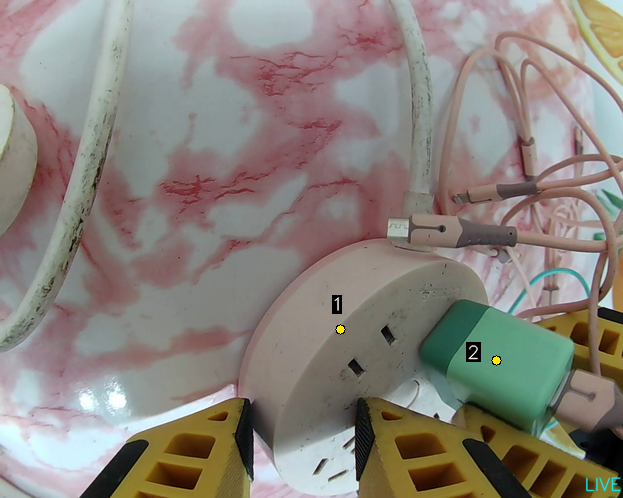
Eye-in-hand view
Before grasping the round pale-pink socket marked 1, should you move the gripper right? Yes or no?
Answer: Yes.
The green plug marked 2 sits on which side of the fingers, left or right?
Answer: Right.
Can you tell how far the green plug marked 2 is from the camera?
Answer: 7.3 cm.
